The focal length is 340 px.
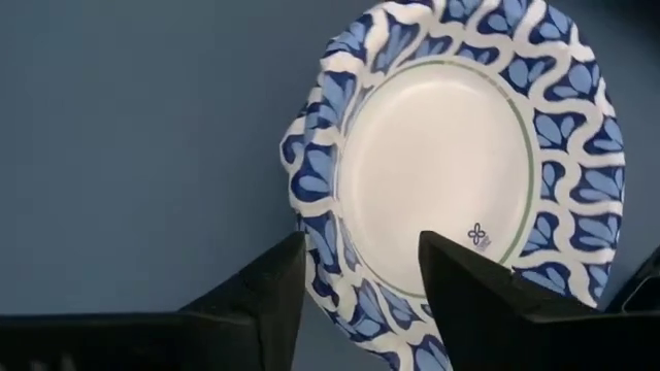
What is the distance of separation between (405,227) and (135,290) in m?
0.131

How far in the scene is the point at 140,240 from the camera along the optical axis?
14.7 cm

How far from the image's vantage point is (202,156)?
0.153 metres

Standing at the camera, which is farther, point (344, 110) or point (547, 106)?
point (547, 106)

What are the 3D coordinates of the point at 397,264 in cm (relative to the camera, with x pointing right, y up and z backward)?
(3.3, -3.9, -17.2)

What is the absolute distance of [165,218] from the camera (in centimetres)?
14.9

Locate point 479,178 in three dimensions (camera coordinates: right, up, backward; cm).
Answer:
(8.3, 0.6, -18.9)

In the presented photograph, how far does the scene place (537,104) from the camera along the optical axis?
7.10 inches

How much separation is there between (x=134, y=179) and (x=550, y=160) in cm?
21.4

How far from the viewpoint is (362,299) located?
0.419ft

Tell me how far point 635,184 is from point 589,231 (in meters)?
0.136

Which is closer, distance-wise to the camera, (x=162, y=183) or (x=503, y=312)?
(x=503, y=312)

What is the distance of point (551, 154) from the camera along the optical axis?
0.187 meters

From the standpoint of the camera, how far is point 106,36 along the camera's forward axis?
137 millimetres

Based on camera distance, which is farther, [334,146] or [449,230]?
[449,230]

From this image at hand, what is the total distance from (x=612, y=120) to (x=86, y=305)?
0.266m

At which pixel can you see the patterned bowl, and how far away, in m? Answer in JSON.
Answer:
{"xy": [454, 175], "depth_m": 0.184}

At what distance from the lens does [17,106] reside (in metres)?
0.128
